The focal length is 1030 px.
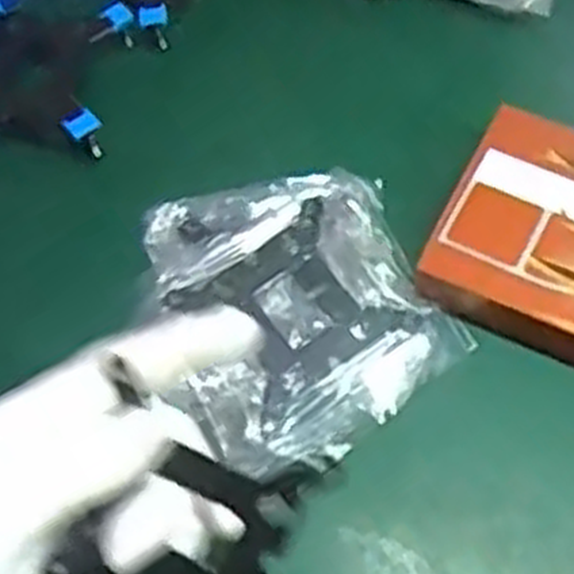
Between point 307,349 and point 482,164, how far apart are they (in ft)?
0.389

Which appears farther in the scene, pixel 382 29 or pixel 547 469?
pixel 382 29

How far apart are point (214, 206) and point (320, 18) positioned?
0.145 meters

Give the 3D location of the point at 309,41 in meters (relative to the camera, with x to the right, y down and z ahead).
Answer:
(0.013, -0.142, 0.585)

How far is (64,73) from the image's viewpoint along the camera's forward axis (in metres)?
0.571

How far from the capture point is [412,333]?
1.536 ft

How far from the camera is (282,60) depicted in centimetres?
58.4

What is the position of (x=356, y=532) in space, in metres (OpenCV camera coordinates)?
(0.030, 0.100, 0.440)

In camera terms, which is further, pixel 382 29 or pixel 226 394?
pixel 382 29

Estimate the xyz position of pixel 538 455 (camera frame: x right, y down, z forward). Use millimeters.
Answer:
(108, 72, 444)

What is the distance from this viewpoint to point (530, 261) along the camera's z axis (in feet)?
1.478

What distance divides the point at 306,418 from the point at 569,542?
0.120m

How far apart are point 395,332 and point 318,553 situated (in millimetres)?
99

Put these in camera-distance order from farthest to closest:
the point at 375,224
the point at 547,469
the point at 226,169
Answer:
the point at 226,169 → the point at 375,224 → the point at 547,469

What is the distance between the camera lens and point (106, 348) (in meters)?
0.364

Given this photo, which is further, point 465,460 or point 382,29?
point 382,29

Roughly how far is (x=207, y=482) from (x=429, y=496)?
0.121m

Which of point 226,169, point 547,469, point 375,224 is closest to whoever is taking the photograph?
point 547,469

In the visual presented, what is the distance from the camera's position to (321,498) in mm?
447

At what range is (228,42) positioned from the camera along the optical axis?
583 millimetres

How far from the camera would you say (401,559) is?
0.433m

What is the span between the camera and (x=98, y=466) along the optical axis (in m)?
0.348

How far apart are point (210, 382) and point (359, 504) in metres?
0.083
